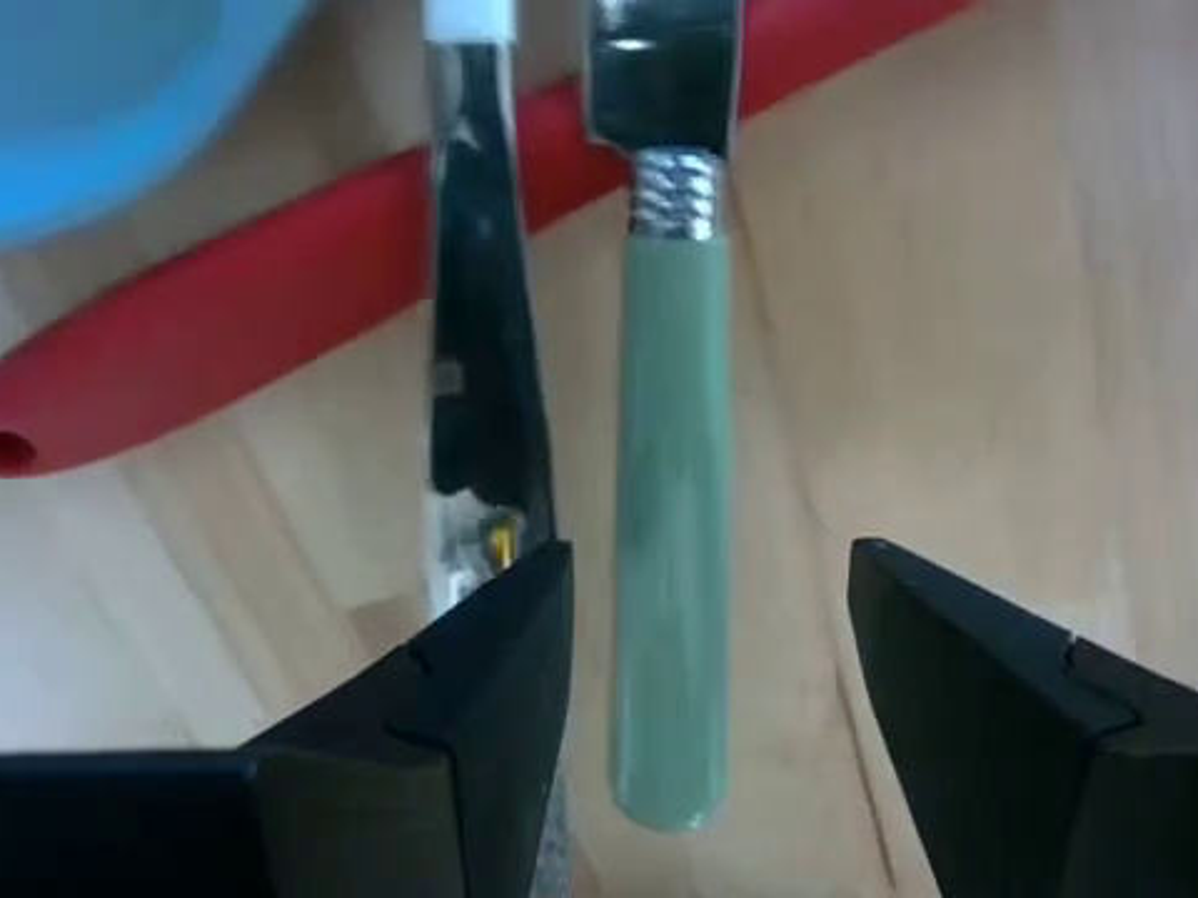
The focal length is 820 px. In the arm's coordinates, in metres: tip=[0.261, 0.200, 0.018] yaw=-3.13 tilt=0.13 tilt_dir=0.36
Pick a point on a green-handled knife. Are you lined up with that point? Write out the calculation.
Green-handled knife: at (665, 41)
Where the gripper would land: (731, 578)
Error right in the picture ~ -0.010 m
Error up in the picture ~ 0.066 m
Picture right, in the arm's axes = (cos(yaw), sin(yaw)) = (cos(-3.13), sin(-3.13)) = (-1.000, -0.012)
Picture up, in the arm's axes = (-sin(yaw), cos(yaw)) = (0.012, -1.000)
Move = error right * picture right + error up * picture up = -0.010 * (-1.000, -0.012) + 0.066 * (0.012, -1.000) = (0.011, -0.066) m
Target = tip + move = (0.261, 0.200) + (0.011, -0.066) = (0.272, 0.134) m
Length of the move = sqrt(0.011**2 + (-0.066)**2) = 0.067 m
Lined up (within 0.02 m)? 0.067 >= 0.02, so no
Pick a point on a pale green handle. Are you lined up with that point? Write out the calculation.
Pale green handle: at (675, 422)
Where the gripper would land: (731, 578)
Error right in the picture ~ -0.009 m
Error up in the picture ~ 0.022 m
Picture right, in the arm's axes = (cos(yaw), sin(yaw)) = (cos(-3.13), sin(-3.13)) = (-1.000, -0.012)
Picture up, in the arm's axes = (-sin(yaw), cos(yaw)) = (0.012, -1.000)
Move = error right * picture right + error up * picture up = -0.009 * (-1.000, -0.012) + 0.022 * (0.012, -1.000) = (0.009, -0.022) m
Target = tip + move = (0.261, 0.200) + (0.009, -0.022) = (0.270, 0.178) m
Length of the move = sqrt(0.009**2 + (-0.022)**2) = 0.024 m
Lined up (within 0.02 m)? 0.024 >= 0.02, so no
